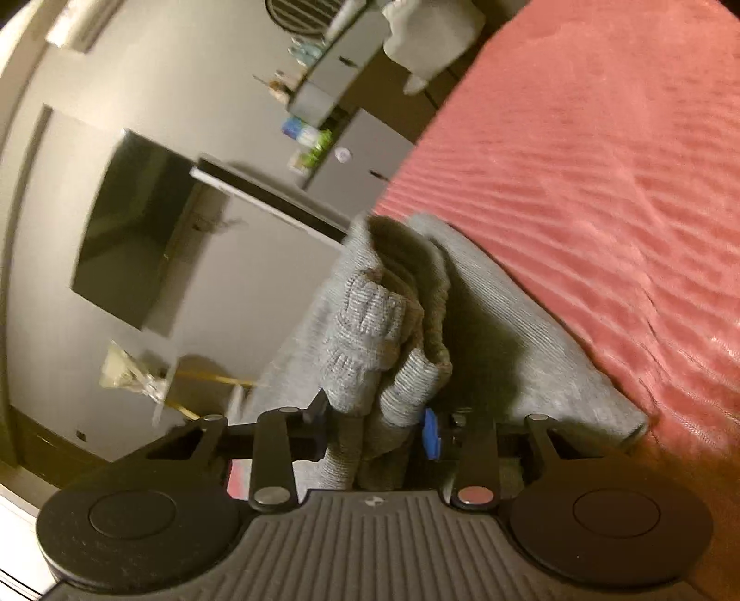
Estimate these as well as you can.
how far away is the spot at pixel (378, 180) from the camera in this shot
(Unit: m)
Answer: 1.33
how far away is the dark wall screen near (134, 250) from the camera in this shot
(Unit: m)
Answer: 1.47
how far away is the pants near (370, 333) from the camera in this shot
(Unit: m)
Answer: 0.11
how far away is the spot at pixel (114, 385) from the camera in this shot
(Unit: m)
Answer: 1.47
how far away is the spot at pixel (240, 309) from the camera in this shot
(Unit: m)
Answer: 1.85
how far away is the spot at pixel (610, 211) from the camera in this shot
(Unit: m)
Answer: 0.15
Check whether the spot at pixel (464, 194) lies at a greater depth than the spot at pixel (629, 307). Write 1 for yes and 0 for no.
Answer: 1
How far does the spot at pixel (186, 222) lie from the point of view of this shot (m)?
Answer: 1.57
